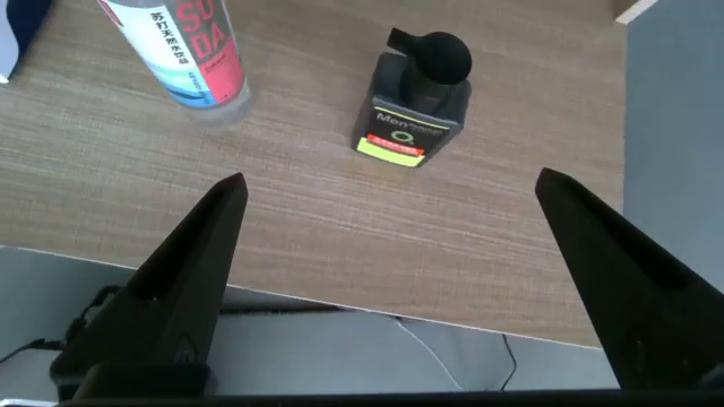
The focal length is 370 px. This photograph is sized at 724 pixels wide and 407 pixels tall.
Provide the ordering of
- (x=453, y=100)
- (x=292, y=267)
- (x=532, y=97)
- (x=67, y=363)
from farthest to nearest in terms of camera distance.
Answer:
(x=532, y=97), (x=292, y=267), (x=453, y=100), (x=67, y=363)

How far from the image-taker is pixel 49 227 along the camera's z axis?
10.84 inches

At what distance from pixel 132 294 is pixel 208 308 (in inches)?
0.78

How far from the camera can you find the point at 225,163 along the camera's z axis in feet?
1.006

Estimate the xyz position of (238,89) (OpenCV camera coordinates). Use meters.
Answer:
(-0.089, -0.082, 0.267)

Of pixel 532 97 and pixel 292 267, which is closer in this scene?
pixel 292 267

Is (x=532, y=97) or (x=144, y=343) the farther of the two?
(x=532, y=97)

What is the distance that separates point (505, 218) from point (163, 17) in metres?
0.302

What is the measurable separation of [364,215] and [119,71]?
235 mm

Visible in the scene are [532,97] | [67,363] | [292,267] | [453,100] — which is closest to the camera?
[67,363]

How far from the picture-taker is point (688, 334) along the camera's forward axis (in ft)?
0.225

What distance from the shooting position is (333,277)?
1.007 feet

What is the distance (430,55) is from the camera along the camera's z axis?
20.8cm

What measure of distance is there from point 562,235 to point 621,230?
2.1 cm

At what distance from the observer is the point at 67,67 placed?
296mm

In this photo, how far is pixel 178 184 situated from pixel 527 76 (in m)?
0.343

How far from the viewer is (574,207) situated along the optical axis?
0.104 m

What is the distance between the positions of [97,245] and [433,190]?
27.5 centimetres

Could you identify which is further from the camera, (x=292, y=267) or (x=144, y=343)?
(x=292, y=267)

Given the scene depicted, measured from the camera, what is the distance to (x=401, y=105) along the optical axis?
0.246 meters

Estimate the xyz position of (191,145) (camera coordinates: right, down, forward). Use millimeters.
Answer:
(-139, -48, 304)

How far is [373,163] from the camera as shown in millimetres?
332

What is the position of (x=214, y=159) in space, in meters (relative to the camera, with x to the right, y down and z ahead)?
(-0.121, -0.036, 0.305)
